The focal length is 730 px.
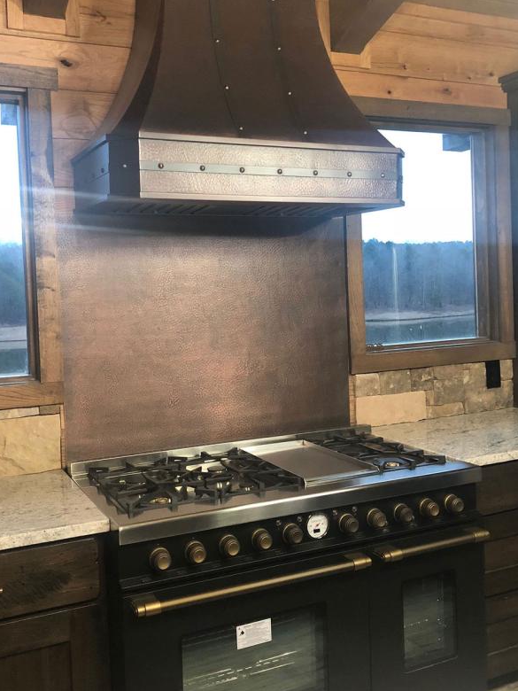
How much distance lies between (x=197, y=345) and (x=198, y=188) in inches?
30.9

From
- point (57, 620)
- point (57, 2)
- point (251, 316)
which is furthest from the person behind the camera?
point (251, 316)

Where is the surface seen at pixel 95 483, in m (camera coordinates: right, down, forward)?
(-0.51, 0.43, 2.31)

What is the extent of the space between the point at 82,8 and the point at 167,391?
1.34m

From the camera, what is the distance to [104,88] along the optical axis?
8.07ft

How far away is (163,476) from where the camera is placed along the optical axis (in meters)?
2.32

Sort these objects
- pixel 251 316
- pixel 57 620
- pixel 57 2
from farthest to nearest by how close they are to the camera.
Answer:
pixel 251 316
pixel 57 2
pixel 57 620

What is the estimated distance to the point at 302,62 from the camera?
230 cm

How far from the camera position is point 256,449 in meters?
2.71

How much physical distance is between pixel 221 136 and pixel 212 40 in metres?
0.40

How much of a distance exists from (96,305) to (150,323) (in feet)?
0.66

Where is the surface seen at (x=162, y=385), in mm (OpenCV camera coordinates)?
(-344, 143, 2606)

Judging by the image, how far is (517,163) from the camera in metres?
3.25

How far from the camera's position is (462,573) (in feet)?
7.85

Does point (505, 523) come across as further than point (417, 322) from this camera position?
No

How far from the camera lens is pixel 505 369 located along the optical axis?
3328 millimetres

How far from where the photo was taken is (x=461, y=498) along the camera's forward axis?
240 cm

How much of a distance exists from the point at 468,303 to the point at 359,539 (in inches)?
60.1

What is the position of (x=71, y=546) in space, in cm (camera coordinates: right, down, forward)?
(-48, 51, 189)

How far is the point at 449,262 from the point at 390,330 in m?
0.45

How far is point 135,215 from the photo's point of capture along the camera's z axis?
2.51 m

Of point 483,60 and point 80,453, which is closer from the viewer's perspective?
point 80,453

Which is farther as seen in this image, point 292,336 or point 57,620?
point 292,336
